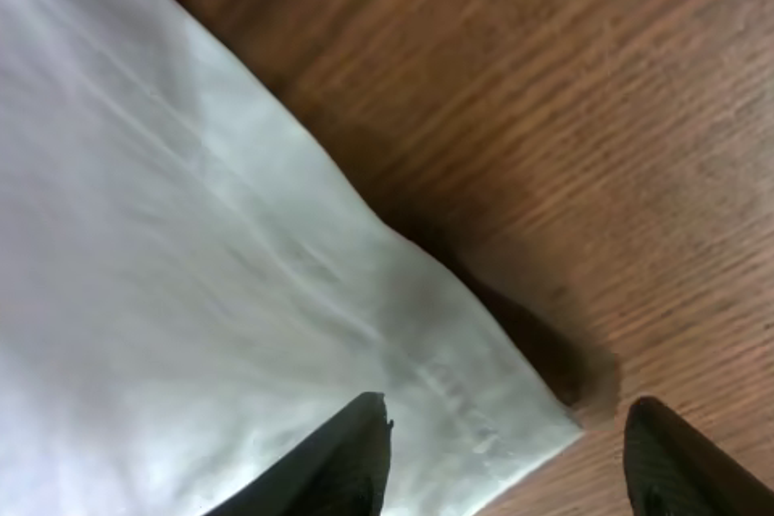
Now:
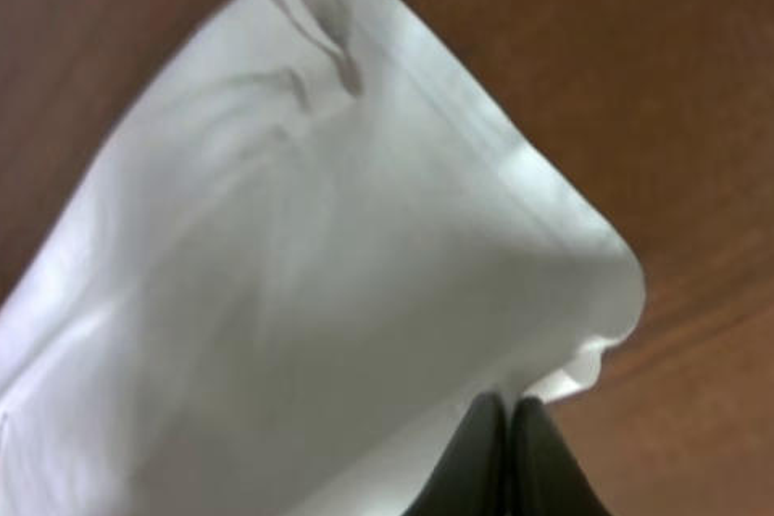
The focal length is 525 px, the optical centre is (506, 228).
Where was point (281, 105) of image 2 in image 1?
out of view
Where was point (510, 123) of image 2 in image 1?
out of view
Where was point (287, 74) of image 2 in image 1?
out of view
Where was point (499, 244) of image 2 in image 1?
out of view
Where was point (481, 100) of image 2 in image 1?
out of view
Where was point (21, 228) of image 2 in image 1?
out of view
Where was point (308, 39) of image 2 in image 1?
out of view
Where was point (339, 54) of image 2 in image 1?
out of view
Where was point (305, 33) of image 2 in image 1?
out of view
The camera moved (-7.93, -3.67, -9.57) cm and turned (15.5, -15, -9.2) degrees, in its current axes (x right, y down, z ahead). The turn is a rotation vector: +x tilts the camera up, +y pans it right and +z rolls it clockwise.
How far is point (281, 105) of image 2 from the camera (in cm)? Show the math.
Match in image 1: out of view, so can't triangulate
Depth ≈ 25.8 cm
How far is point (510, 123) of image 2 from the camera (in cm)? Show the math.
Match in image 1: out of view, so can't triangulate
Depth ≈ 21.3 cm
